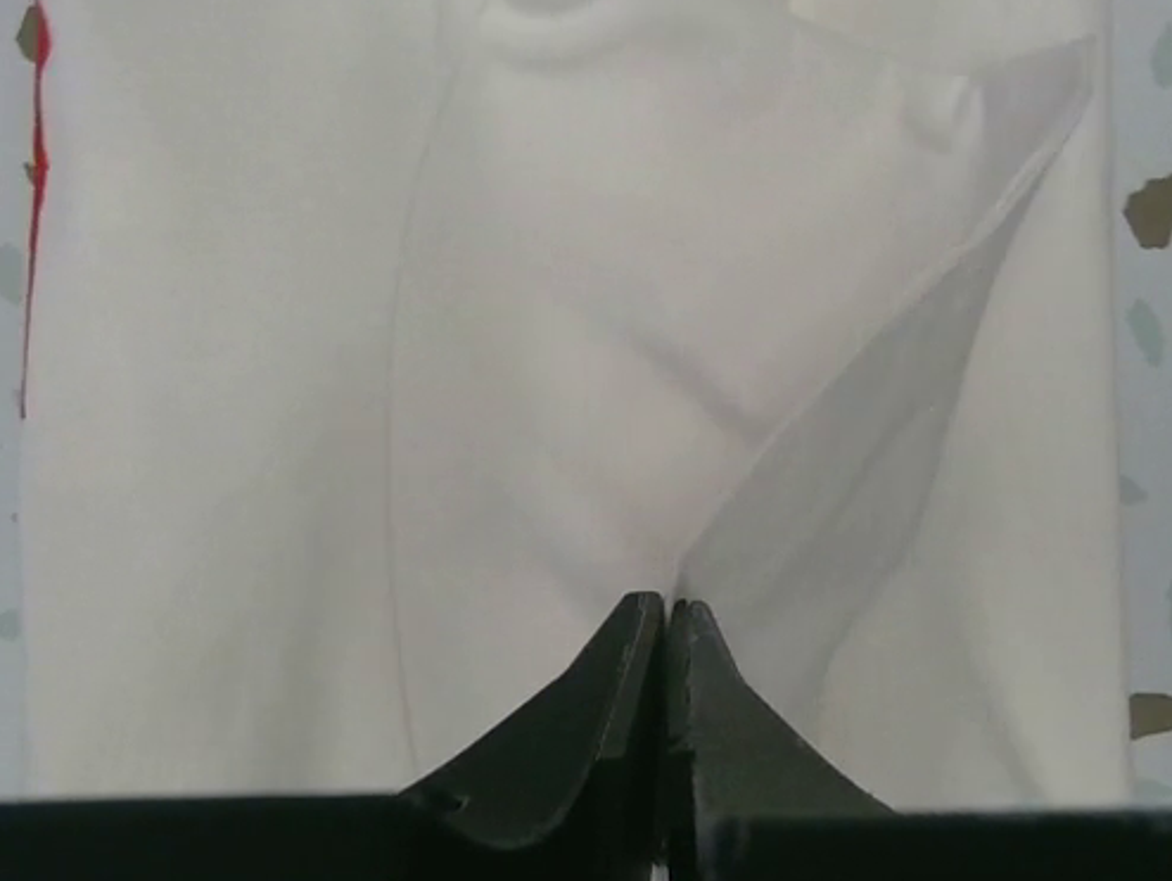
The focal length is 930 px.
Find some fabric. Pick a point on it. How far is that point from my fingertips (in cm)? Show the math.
Where the fingertips would meet: pixel (666, 616), depth ≈ 14.8 cm
Fabric: pixel (525, 255), depth ≈ 21.9 cm
Forward = object depth - fingertip depth = 21.9 - 14.8 = 7.1 cm
Right of the fingertips ≈ -3.7 cm
Down from the fingertips ≈ -7.4 cm
Total distance = √(forward² + right² + down²) = √(7.1² + (-3.7)² + (-7.4)²) = 10.9 cm
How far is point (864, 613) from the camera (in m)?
0.228
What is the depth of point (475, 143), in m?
0.218
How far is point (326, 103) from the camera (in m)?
0.215
